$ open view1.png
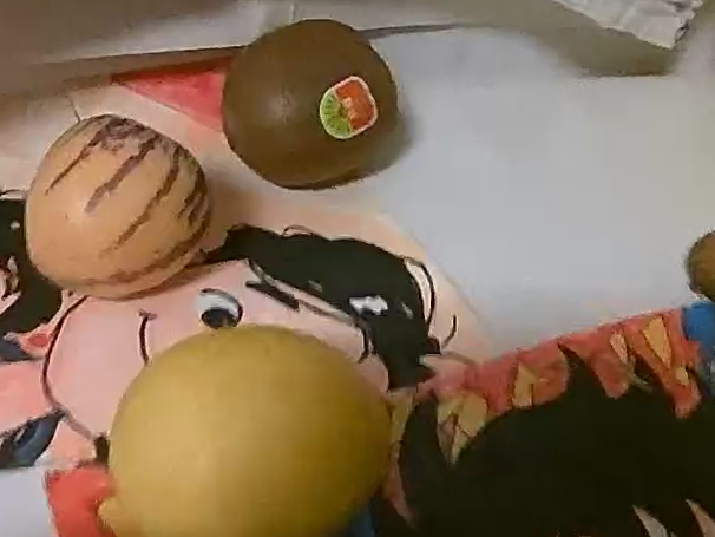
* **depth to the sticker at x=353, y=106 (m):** 0.281
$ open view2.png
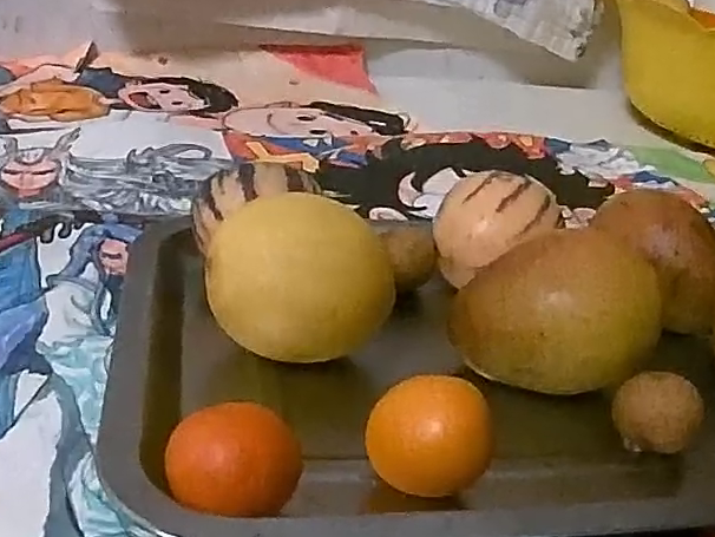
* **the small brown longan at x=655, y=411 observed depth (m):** 0.249
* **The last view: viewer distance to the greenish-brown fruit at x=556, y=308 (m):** 0.261
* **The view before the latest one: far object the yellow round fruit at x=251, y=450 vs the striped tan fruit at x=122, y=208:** striped tan fruit
